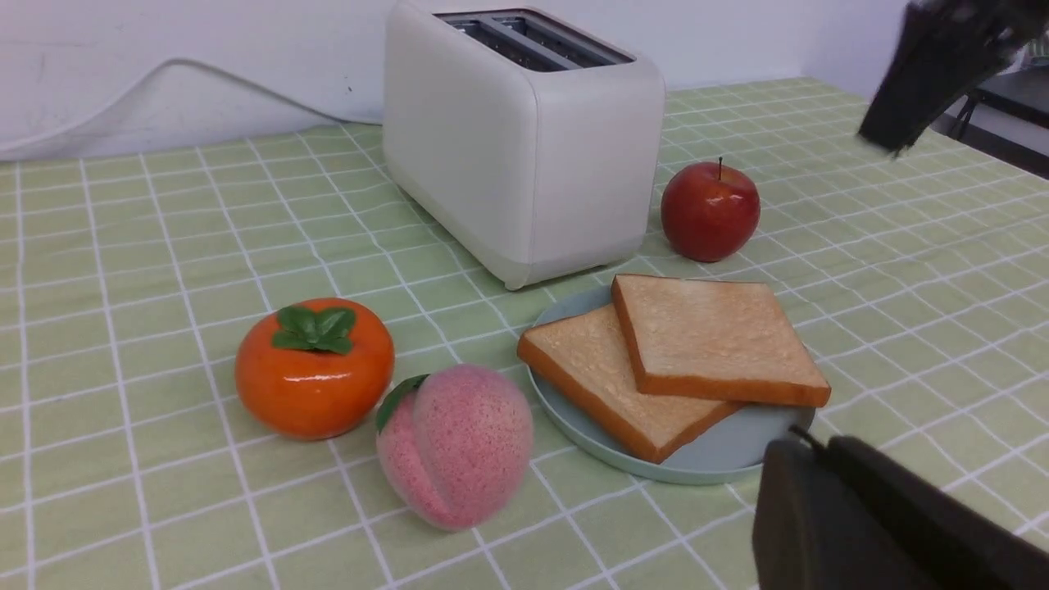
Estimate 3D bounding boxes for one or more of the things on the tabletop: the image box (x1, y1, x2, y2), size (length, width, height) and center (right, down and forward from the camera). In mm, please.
1. pink peach: [377, 364, 534, 531]; [74, 54, 73]; [-35, 83, 364] mm

